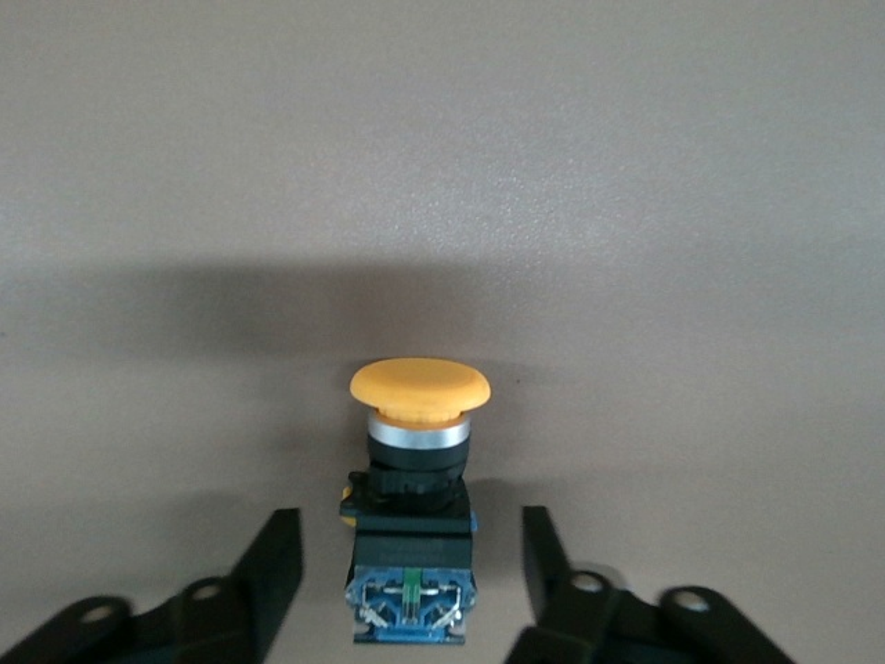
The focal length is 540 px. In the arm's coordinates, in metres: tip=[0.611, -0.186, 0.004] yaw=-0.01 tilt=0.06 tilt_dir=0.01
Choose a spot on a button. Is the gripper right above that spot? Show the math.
Button: pixel (412, 513)
Spot straight below the gripper: (410, 529)
Error right in the image ≈ 0.001 m
Error up in the image ≈ 0.015 m
Image right, in the arm's axes = (cos(yaw), sin(yaw)) = (cos(-0.01), sin(-0.01)) = (1.000, -0.010)
Image up, in the arm's axes = (-sin(yaw), cos(yaw)) = (0.010, 1.000)
Move = error right × image right + error up × image up = 0.001 × (1.000, -0.010) + 0.015 × (0.010, 1.000) = (0.001, 0.015) m
Target = tip + move = (0.611, -0.186) + (0.001, 0.015) = (0.612, -0.171) m
Distance to move = √(0.001² + 0.015²) = 0.015 m
Lined up (within 0.02 m)? 0.015 < 0.02, so yes
